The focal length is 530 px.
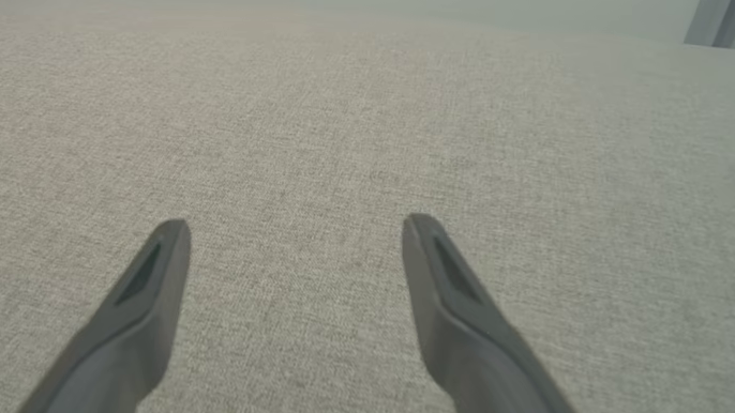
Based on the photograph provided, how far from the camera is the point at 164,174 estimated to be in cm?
21.1

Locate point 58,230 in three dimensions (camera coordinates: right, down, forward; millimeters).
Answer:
(-116, 9, 184)

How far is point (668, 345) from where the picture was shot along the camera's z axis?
0.165 metres

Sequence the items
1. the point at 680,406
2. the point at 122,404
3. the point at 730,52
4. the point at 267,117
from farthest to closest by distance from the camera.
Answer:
the point at 730,52, the point at 267,117, the point at 680,406, the point at 122,404

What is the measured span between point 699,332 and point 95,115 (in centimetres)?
25.8

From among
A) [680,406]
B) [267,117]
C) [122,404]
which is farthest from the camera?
[267,117]

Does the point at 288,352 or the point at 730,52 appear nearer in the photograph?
the point at 288,352

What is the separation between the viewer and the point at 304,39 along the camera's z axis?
0.339 metres

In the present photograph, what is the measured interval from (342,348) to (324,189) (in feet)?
0.235

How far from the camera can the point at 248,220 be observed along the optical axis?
193 mm

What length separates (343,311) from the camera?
0.543ft

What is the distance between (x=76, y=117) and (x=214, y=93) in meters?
0.070

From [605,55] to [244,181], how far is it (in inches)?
9.58

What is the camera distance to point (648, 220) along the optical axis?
0.205 metres

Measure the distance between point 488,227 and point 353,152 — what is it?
66mm

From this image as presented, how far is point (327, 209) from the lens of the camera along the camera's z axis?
0.201m

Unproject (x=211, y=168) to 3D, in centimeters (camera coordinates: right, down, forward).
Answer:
(-6.6, -1.6, 21.6)

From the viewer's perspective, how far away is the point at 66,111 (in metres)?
0.248

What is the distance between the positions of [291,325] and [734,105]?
25.5 centimetres

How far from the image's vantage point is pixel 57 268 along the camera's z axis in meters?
0.171

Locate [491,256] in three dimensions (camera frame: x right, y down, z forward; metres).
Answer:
(0.041, 0.017, 0.186)

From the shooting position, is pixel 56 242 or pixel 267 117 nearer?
pixel 56 242
